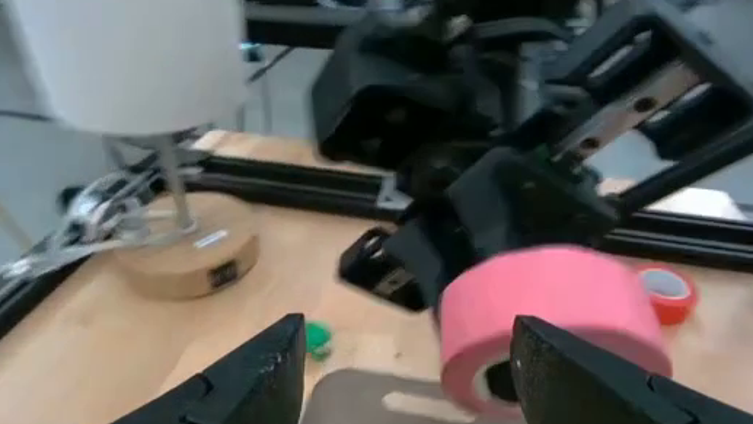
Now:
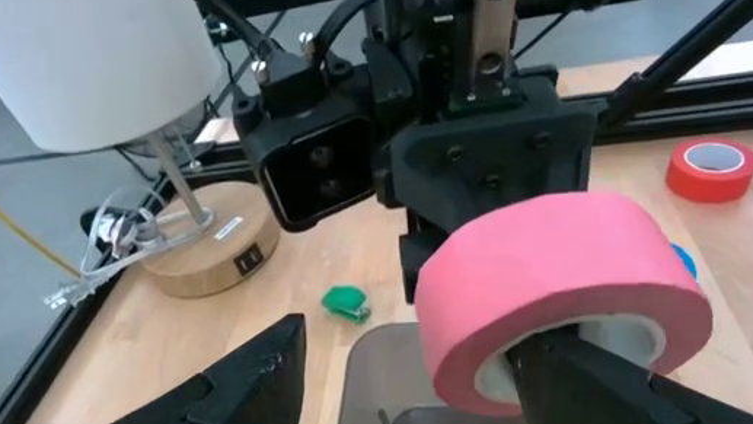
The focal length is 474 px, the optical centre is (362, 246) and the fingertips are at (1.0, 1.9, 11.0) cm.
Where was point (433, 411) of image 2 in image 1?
out of view
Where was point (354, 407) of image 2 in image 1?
out of view
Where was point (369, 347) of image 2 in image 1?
[326, 388]
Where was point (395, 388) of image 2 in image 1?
out of view
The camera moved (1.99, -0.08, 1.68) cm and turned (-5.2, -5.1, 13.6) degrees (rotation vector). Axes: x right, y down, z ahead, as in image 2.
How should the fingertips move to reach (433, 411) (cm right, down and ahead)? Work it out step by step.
Same point in image 1: out of view, so can't triangulate
Estimated depth ≈ 31.2 cm
Right of the camera = (x − centre x) × depth / focal length = (433 − 362) × 31.2 / 474 = 4.7 cm
Down from the camera = (y − centre y) × depth / focal length = (411 − 246) × 31.2 / 474 = 10.9 cm
Offset = (right, down, depth) − fingertips = (4.7, 10.9, 31.2) − (1.0, 1.9, 11.0) = (3.7, 9.0, 20.2) cm
Would the fingertips close on that exact spot? no
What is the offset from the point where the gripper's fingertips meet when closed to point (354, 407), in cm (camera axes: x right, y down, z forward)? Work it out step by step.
Same point in image 1: out of view, so can't triangulate
Estimated depth ≈ 28.2 cm
Right of the camera = (x − centre x) × depth / focal length = (354 − 362) × 28.2 / 474 = -0.5 cm
Down from the camera = (y − centre y) × depth / focal length = (407 − 246) × 28.2 / 474 = 9.6 cm
Offset = (right, down, depth) − fingertips = (-0.5, 9.6, 28.2) − (1.0, 1.9, 11.0) = (-1.5, 7.7, 17.2) cm
Would the fingertips close on that exact spot? no
